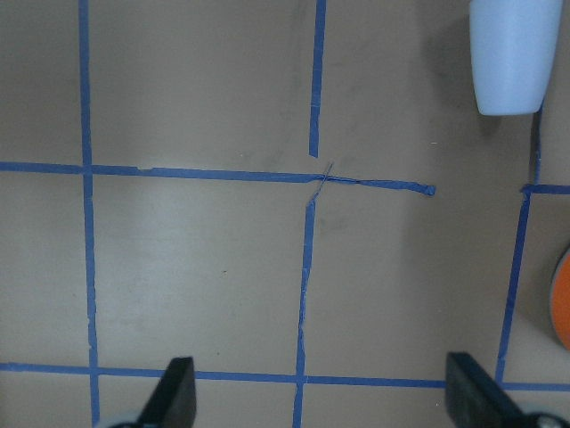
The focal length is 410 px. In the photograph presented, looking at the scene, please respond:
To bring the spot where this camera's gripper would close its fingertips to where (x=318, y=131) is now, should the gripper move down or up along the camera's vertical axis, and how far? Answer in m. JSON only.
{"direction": "up", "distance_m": 0.148}

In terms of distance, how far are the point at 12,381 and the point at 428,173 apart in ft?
1.782

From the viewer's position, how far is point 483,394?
11.8cm

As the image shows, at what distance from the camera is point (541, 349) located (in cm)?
48.6

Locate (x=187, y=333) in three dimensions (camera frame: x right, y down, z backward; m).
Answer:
(-0.115, 0.138, -0.481)

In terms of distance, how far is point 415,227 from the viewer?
0.462 meters

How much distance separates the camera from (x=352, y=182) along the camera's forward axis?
1.488 feet

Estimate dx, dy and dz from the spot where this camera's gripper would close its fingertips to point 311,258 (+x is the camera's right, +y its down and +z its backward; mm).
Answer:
(16, -10, -307)

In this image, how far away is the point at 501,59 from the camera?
379 mm

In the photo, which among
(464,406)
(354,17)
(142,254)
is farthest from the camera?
(142,254)

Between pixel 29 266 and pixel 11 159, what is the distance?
121 mm

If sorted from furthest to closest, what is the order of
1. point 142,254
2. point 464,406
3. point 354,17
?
point 142,254, point 354,17, point 464,406

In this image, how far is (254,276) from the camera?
1.543 ft

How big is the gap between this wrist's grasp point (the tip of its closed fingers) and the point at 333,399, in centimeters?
37.5

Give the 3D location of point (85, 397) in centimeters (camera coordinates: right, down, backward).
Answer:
(-24.0, 21.8, -49.4)

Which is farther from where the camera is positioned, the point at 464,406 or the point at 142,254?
the point at 142,254

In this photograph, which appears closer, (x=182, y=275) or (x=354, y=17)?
(x=354, y=17)

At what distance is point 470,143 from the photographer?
0.448 m

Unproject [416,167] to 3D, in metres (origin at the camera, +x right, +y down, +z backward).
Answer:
(0.142, -0.053, -0.451)

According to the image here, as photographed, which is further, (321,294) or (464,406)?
(321,294)

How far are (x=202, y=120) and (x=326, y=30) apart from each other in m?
0.159

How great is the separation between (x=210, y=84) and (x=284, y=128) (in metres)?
0.091

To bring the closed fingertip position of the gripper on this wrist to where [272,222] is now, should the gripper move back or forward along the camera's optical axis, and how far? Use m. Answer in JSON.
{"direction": "forward", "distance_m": 0.300}

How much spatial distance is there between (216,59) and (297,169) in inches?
5.63

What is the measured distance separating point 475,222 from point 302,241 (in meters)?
0.194

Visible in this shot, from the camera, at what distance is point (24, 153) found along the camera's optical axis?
44.7 cm

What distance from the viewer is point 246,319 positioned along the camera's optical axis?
479 millimetres
